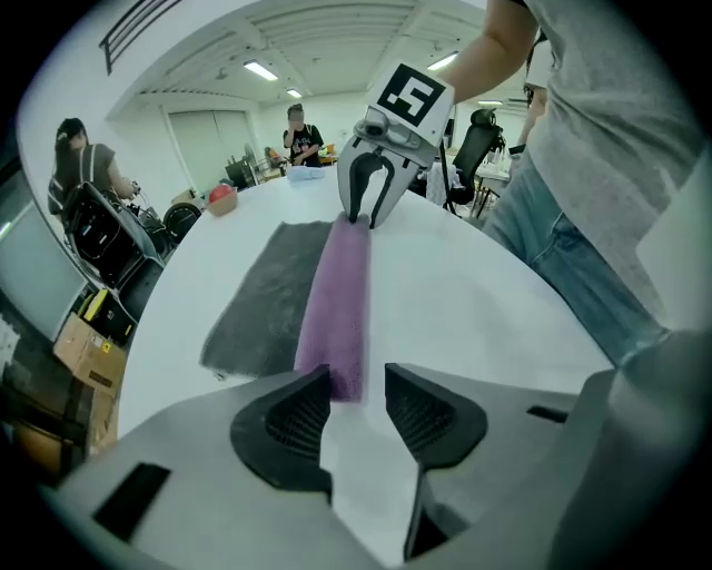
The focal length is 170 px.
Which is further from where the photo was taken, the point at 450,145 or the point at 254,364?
the point at 450,145

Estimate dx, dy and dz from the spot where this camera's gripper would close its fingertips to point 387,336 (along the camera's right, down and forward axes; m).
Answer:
(0.018, -0.005, 0.034)

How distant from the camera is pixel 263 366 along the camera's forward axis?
127 millimetres

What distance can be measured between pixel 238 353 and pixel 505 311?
27.6cm

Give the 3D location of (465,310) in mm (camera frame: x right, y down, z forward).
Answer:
(109, 29, 154)

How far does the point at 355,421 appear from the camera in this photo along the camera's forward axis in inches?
3.98

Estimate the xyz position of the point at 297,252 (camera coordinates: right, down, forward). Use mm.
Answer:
(-86, -43, 230)

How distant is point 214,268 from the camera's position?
0.742ft

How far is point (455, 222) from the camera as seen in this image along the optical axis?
0.865 ft

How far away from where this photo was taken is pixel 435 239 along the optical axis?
0.762 ft

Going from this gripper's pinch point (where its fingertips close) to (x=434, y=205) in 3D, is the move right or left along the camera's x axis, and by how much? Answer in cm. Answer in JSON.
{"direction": "right", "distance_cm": 14.8}

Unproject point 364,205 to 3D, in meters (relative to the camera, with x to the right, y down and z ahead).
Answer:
(0.013, -0.159, 0.331)

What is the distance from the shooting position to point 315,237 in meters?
0.250

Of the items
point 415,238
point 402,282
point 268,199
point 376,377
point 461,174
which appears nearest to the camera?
point 376,377

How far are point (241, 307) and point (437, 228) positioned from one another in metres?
0.299

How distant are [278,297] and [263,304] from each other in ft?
0.065

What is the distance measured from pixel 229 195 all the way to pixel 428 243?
0.504 metres

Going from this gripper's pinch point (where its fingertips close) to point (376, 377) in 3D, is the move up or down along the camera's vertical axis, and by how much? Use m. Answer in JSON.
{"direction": "down", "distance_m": 0.022}

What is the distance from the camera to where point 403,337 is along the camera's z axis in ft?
0.467

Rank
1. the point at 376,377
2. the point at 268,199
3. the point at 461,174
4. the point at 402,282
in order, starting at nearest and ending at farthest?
the point at 376,377 → the point at 402,282 → the point at 268,199 → the point at 461,174

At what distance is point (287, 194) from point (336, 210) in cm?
21.4

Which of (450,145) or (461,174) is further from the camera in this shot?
(450,145)

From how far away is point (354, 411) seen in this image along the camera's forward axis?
0.350 feet

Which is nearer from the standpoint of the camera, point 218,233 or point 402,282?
point 402,282

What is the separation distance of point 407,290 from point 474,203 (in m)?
2.514

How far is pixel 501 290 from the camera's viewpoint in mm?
164

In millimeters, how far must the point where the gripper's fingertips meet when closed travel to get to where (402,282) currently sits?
100
